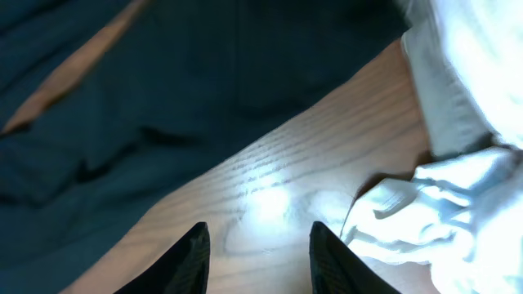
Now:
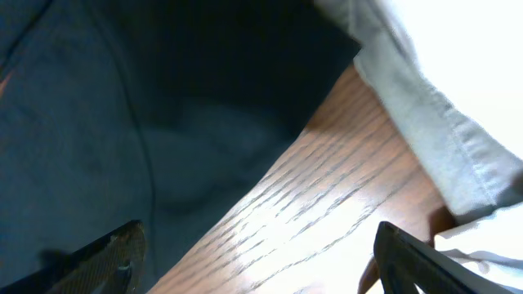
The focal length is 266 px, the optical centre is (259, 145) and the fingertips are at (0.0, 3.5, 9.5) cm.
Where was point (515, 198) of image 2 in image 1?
[475, 149]
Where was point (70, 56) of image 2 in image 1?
out of view
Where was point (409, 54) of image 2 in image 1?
[440, 38]
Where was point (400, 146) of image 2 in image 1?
[413, 102]
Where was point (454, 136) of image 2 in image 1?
[451, 101]
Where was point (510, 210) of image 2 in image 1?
[471, 156]
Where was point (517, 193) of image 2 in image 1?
[478, 146]
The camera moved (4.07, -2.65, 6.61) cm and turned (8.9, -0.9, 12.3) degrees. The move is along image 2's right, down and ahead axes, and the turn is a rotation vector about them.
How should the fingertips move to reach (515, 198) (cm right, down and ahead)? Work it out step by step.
In image 1: (475, 149)
Lens distortion: small
Corrected for the turn = (475, 149) rotated by (-8.9, 0.9, -12.3) degrees = (482, 143)
Shift in y = 143 - 198 = -55 px
Pixels from centre = 143 - 145 = -2 px
Depth = (focal length · move down - pixels from centre · move ahead) / shift = (266 · (-2.65) - (-2) · 6.61) / (-55) = (-704.9 - (-13.22)) / (-55) = -691.68 / (-55) = 12.6 cm
Right of the camera ≈ 12.3 cm
Down from the camera ≈ 2.5 cm
Offset = (right, down, depth) - fingertips = (12.3, 2.5, 12.6) - (0.0, 3.5, 9.5) = (12.3, -1.0, 3.1) cm
Would the fingertips close on that exact spot? no
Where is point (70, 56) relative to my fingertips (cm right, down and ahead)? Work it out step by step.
In image 1: out of view, so can't triangulate
Estimated depth ≈ 14.0 cm
Right of the camera = (x - centre x) · depth / focal length = (70 - 259) · 14.0 / 266 = -9.9 cm
Down from the camera = (y - centre y) · depth / focal length = (56 - 145) · 14.0 / 266 = -4.7 cm
Offset = (right, down, depth) - fingertips = (-9.9, -4.7, 14.0) - (0.0, 3.5, 9.5) = (-9.9, -8.2, 4.5) cm
Would the fingertips close on that exact spot? no
